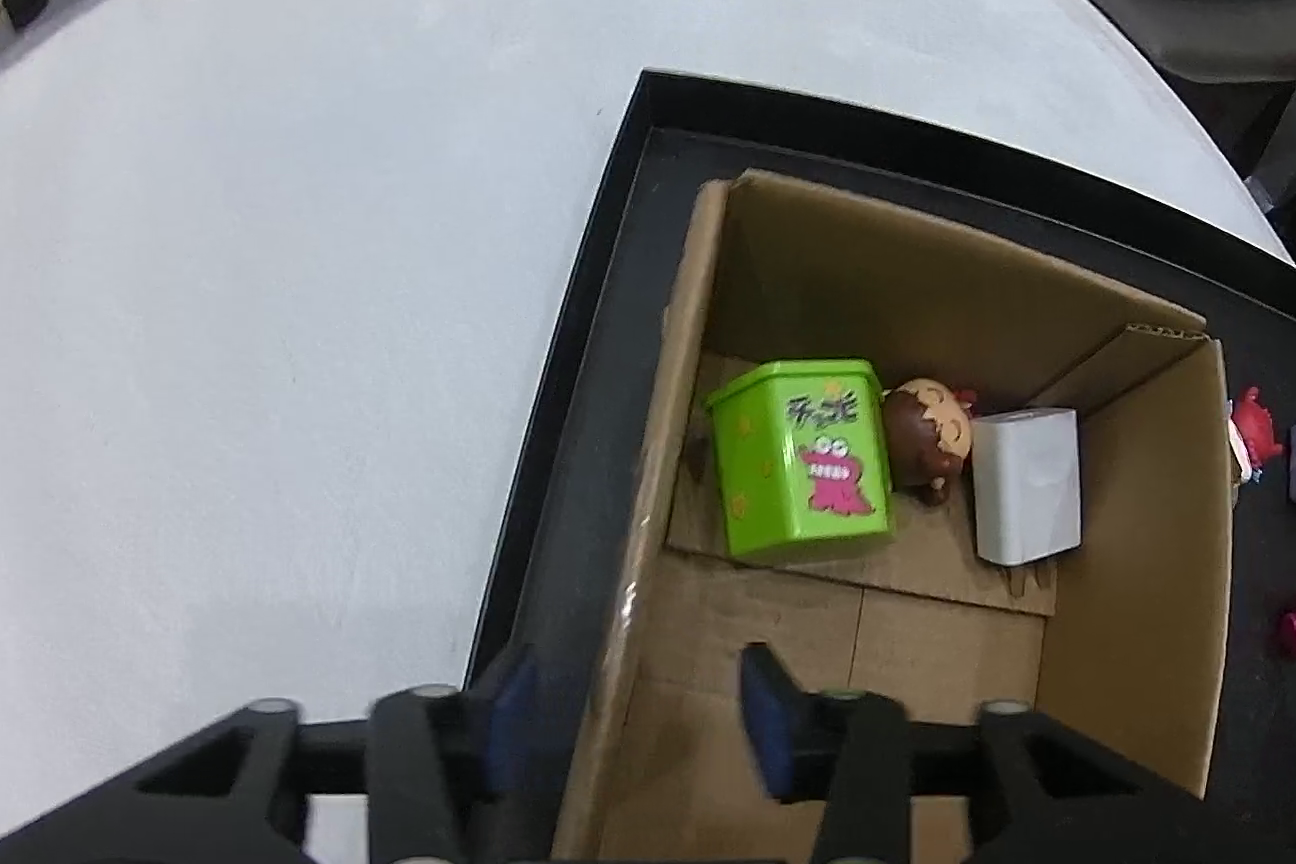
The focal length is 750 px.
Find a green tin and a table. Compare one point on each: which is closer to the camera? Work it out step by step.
Green tin: at (799, 461), depth ≈ 19.6 cm
Table: at (198, 337), depth ≈ 28.2 cm
Compare the depths: 19.6 < 28.2
Closer: green tin
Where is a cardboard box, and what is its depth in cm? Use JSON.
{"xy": [1138, 537], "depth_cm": 18.9}
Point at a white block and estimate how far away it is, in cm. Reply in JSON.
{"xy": [1029, 486], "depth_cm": 21.3}
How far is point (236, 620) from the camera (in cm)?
24.9
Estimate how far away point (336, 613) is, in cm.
25.0
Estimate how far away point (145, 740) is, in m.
0.235
